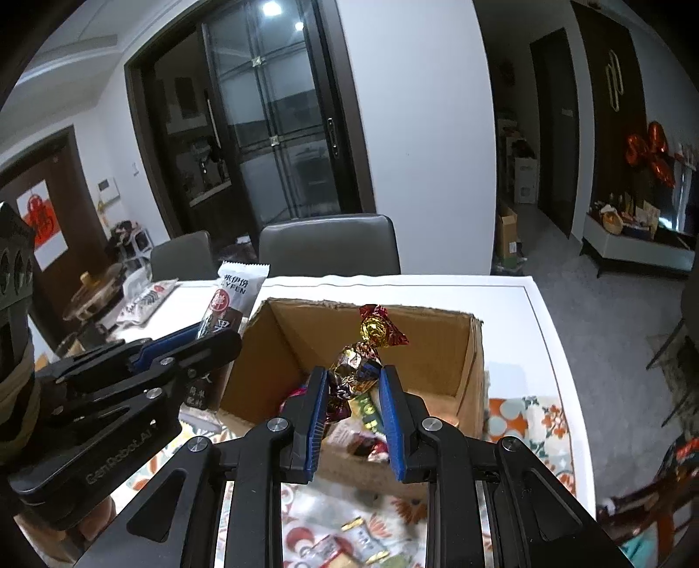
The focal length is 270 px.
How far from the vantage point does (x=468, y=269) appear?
1.346 metres

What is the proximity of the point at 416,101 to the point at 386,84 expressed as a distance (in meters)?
0.148

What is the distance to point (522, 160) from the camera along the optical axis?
2.363 meters

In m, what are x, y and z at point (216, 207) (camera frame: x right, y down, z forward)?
(-1.224, -0.837, 2.083)

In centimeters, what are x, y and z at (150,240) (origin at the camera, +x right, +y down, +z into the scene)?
(-168.4, -49.8, 173.0)

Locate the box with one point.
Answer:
(474, 375)

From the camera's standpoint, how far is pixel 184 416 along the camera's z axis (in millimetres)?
141

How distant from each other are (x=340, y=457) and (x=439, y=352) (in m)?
0.159

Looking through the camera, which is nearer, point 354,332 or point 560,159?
point 354,332

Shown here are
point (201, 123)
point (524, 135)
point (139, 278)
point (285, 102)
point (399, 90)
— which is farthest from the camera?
point (524, 135)

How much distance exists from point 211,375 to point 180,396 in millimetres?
67

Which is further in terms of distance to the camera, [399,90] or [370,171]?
[370,171]

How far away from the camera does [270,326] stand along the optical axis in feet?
1.014

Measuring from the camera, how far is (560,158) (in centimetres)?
181.7

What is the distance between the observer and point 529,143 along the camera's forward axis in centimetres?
230.1

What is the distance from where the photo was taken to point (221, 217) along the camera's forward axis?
7.118 feet

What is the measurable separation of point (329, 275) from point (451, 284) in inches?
10.68

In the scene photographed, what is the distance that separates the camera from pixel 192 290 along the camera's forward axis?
2.324ft
